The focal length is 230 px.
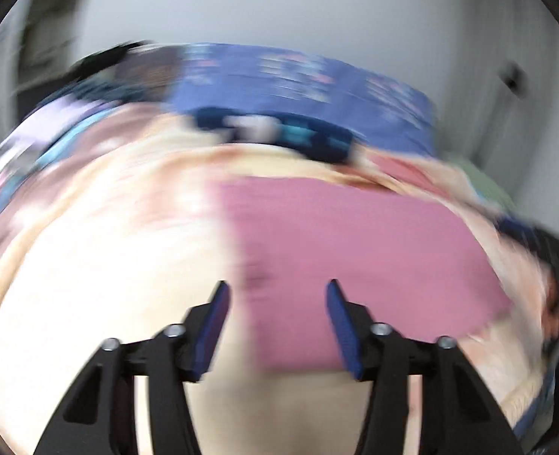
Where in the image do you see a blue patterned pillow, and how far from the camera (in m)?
[320,84], 0.993 m

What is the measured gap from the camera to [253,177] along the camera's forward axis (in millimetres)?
338

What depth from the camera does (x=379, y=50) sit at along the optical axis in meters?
1.002

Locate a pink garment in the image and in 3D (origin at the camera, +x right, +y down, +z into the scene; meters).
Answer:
[342,253], at (0.069, 0.028, 0.244)

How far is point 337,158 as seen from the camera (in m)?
0.479

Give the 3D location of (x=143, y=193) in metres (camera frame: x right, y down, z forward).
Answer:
(-0.182, -0.045, 0.268)

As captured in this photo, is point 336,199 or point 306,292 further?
point 336,199

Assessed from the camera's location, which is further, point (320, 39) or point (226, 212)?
point (320, 39)

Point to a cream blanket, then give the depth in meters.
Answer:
(94, 283), 0.154 meters

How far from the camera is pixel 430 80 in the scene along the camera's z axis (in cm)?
111.6

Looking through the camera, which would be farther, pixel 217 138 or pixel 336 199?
pixel 217 138

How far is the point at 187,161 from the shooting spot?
13.74 inches

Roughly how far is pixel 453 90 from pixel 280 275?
73.98 inches

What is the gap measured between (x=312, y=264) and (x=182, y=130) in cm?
53.9

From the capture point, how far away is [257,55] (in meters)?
0.924

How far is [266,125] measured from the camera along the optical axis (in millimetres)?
444

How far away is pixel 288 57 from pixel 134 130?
2.798ft

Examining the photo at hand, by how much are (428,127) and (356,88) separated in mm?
517

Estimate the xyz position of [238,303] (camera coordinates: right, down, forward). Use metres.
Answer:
(-0.033, 0.060, 0.174)

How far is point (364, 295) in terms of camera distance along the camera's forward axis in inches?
7.91
